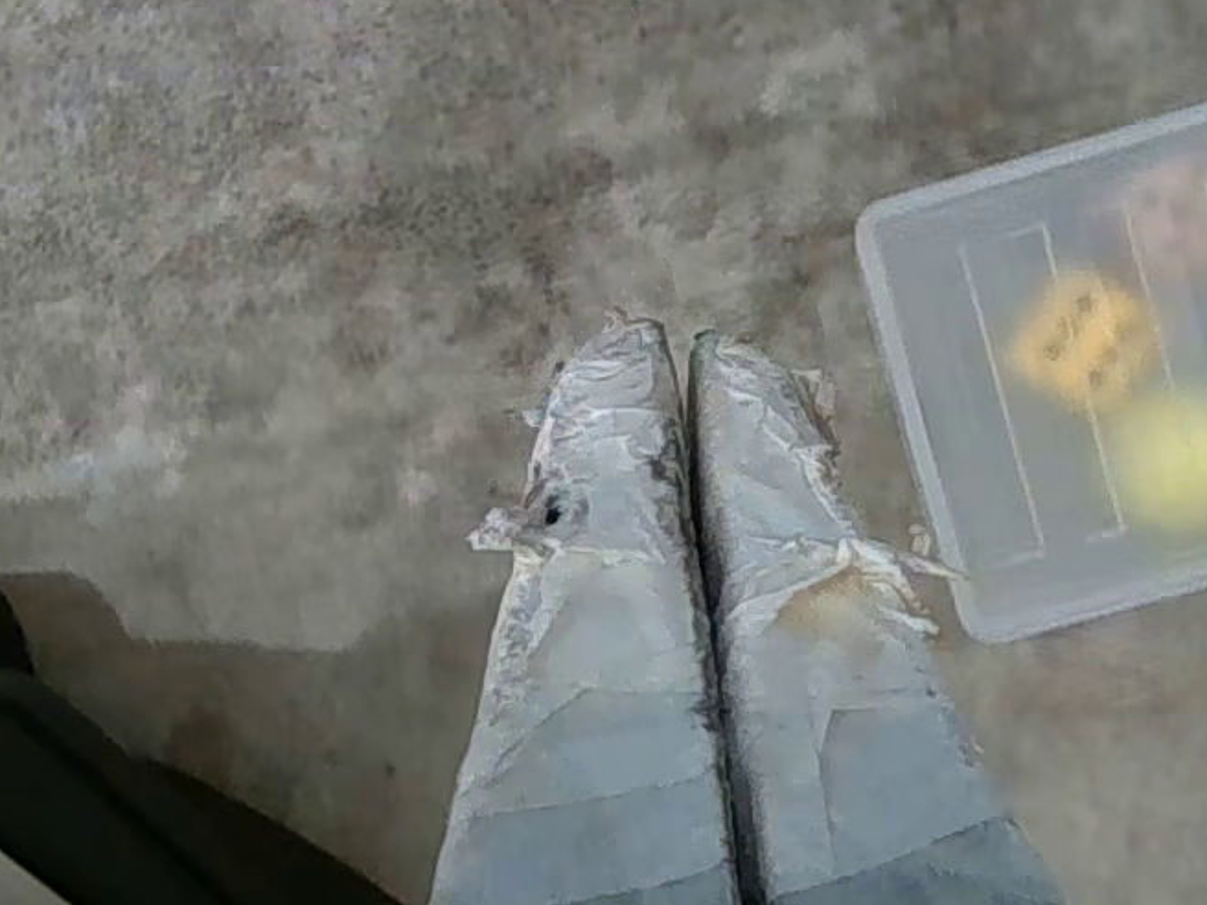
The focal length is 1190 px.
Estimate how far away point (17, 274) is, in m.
0.57
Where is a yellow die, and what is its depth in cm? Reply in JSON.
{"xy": [1082, 339], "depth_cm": 49.6}
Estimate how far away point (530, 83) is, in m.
0.55
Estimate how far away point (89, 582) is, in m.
0.59
